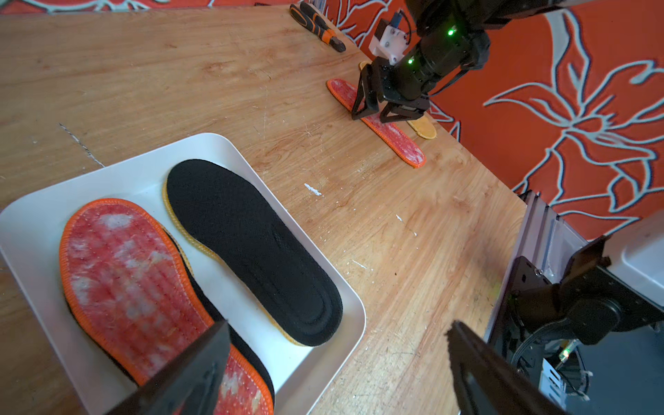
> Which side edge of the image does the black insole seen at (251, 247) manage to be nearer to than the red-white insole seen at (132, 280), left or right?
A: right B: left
A: right
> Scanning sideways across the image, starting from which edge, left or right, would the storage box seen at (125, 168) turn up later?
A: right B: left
A: right
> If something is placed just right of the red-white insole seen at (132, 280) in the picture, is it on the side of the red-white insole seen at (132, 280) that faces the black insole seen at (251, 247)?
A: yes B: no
A: yes
